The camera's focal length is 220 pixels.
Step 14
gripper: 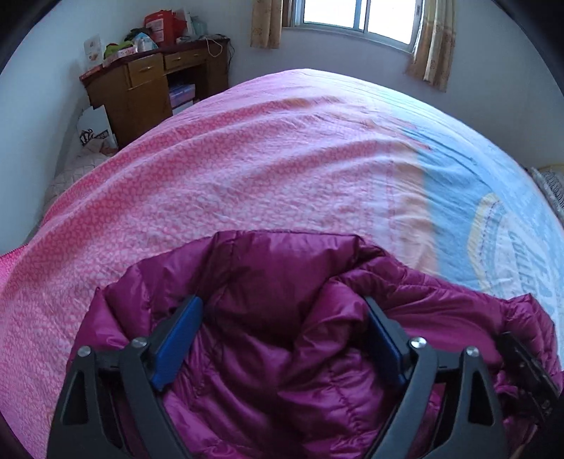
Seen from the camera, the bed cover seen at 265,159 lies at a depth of 17.5 cm.
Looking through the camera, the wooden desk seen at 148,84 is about 85.5 cm away.
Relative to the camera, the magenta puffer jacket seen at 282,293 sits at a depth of 9.1 cm.
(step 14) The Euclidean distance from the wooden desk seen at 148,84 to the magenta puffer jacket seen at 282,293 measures 143.0 cm.
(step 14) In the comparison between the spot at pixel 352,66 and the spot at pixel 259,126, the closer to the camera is the spot at pixel 259,126.
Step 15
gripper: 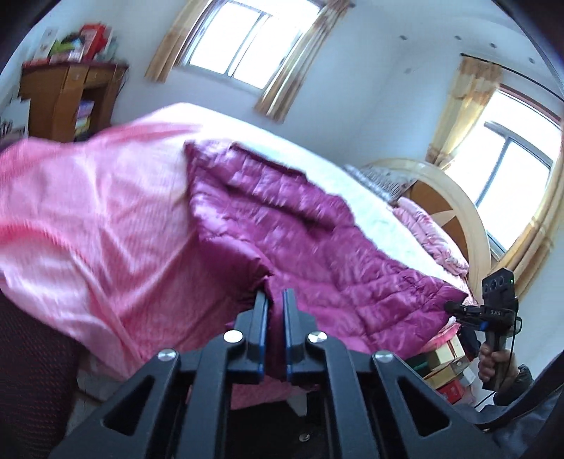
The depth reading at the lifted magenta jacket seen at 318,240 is 35.3 cm.
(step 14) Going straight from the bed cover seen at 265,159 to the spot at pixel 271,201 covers 5.3 cm.
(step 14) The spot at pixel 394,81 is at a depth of 115.6 cm.
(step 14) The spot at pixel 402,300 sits 9.7 cm from the camera.
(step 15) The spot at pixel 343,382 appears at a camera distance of 5.4 cm.
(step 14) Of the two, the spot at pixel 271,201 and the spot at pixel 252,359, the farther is the spot at pixel 271,201.
